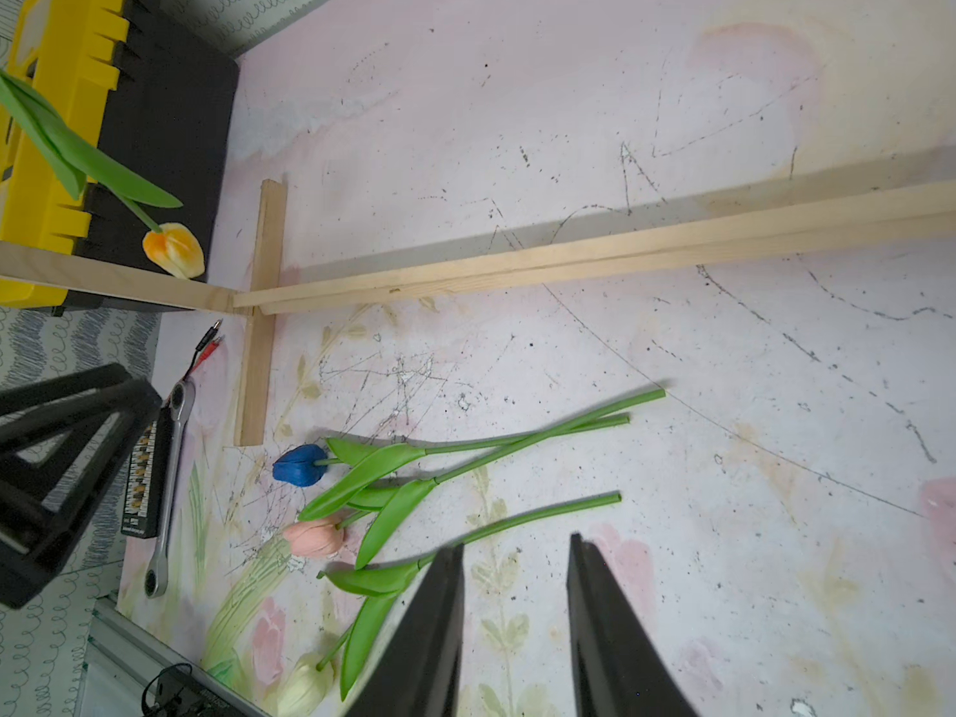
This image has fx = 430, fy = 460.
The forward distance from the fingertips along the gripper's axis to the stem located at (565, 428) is 166 millimeters.
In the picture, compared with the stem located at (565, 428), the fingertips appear lower.
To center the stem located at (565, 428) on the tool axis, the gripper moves 35 millimeters to the right and 100 millimeters down.
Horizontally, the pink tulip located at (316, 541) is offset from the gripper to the left.
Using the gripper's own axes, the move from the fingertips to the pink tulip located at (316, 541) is 161 millimeters to the left, 220 millimeters down and 178 millimeters forward.
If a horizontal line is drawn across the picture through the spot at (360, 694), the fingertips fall above it.
